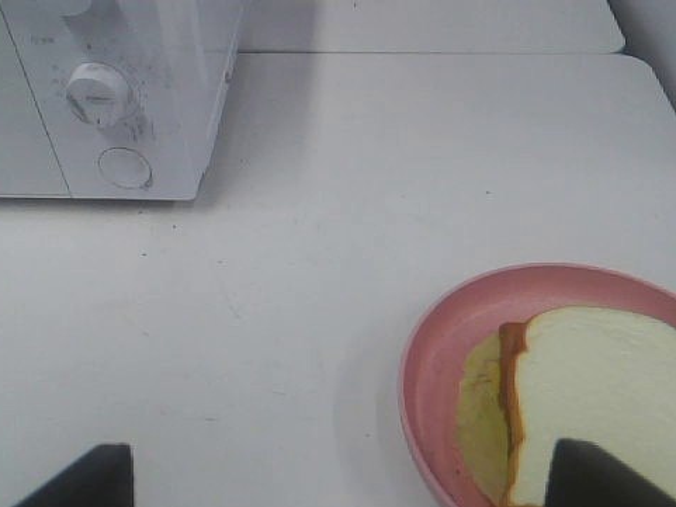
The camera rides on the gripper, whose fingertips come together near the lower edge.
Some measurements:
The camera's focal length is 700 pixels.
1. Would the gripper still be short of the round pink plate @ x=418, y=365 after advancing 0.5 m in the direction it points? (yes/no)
No.
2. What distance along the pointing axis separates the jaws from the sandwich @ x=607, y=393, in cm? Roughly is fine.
Still 22 cm.
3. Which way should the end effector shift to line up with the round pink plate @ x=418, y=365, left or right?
I'd say right.
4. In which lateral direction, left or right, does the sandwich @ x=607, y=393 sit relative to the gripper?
Going by the photo, right.
